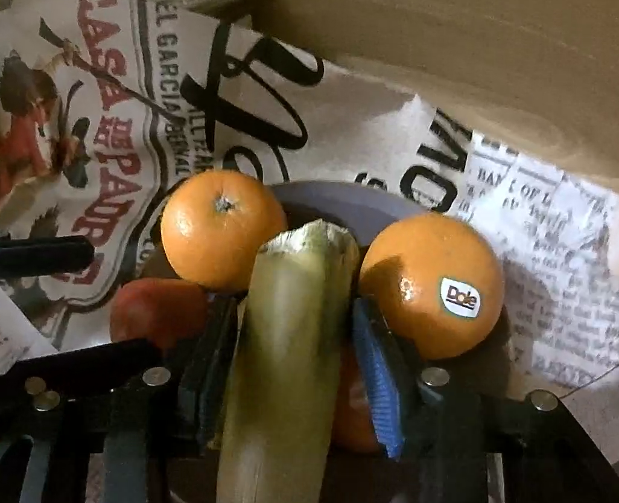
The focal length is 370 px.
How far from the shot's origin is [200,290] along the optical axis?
0.533 ft

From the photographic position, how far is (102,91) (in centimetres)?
21.5

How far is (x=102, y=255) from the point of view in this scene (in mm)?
219

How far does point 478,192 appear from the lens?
0.246 metres

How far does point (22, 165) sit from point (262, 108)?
237 mm

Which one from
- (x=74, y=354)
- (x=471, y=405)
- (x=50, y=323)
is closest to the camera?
(x=471, y=405)

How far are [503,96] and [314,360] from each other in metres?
0.214

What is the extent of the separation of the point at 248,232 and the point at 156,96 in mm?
112

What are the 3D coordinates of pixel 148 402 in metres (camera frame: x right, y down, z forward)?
(-0.033, 0.032, 0.069)

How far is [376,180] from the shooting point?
0.809 ft

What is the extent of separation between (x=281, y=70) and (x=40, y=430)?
20.1 cm

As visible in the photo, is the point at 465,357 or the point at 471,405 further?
the point at 465,357

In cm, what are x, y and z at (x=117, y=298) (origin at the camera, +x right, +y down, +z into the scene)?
(-8.4, 2.2, 14.9)

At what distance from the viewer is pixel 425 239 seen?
149 mm

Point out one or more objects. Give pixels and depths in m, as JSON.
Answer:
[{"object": "plate", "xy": [350, 203], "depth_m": 0.221}]

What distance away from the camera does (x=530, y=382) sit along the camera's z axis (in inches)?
6.48

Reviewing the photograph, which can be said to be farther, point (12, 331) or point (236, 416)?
point (12, 331)

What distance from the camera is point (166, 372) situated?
80 millimetres
